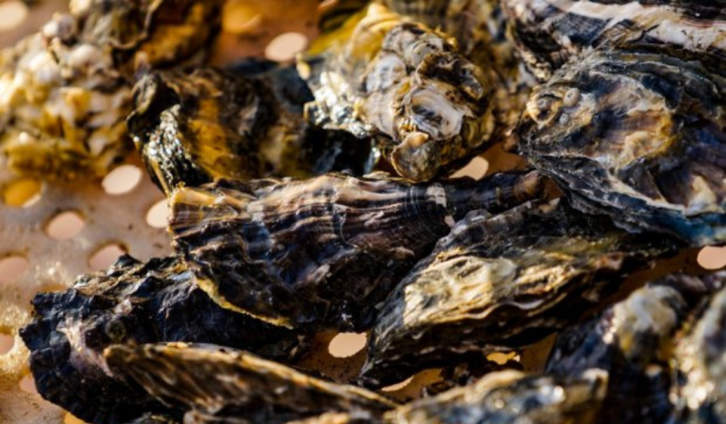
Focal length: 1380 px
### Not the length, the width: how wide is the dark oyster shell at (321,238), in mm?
I'd estimate 41 mm.

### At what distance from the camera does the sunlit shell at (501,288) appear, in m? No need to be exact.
Estimated at 0.36 m.

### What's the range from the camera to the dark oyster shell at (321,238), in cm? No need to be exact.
Depth: 39 cm.

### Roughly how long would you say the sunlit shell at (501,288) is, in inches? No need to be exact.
It's about 3 in long.

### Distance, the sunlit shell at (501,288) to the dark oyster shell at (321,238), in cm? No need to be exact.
I get 6 cm.

